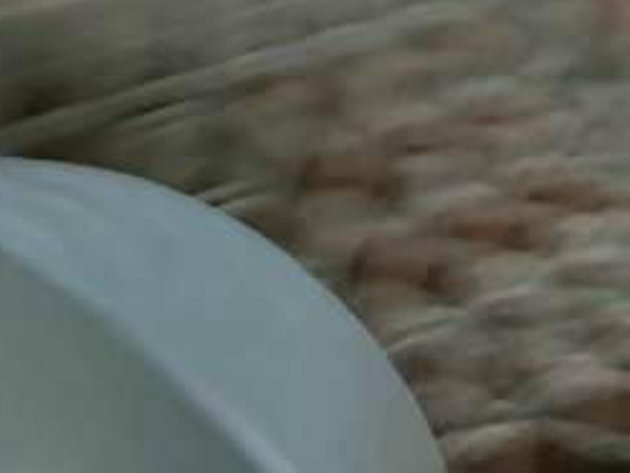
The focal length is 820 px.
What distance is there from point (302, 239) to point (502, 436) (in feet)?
0.440

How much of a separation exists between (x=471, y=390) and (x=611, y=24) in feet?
0.713

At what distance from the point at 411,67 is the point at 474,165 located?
0.208 ft

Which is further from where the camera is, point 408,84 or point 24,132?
point 408,84

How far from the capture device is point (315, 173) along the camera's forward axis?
0.421 meters

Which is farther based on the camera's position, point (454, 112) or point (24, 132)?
point (454, 112)

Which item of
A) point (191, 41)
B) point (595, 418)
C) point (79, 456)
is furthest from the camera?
point (191, 41)

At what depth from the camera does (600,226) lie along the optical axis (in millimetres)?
426

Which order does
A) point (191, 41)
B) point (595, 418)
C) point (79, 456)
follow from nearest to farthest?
point (79, 456) → point (595, 418) → point (191, 41)

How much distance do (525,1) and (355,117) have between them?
0.126 meters

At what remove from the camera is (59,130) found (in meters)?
0.408

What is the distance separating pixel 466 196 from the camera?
16.58 inches

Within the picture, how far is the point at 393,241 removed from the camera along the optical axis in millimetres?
409

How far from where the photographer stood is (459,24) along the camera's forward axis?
458mm

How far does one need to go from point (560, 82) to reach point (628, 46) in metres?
0.041

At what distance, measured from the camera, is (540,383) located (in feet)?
1.279

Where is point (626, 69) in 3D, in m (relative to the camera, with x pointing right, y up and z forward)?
(0.171, 0.093, 0.436)

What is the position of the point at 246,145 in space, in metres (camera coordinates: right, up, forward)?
(-0.031, 0.045, 0.421)

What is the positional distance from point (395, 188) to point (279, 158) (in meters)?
0.060

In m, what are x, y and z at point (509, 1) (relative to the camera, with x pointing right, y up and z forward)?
(0.111, 0.133, 0.461)

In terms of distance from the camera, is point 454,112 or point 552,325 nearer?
point 552,325

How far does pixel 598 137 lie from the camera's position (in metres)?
0.434

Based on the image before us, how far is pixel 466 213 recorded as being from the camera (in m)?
0.421
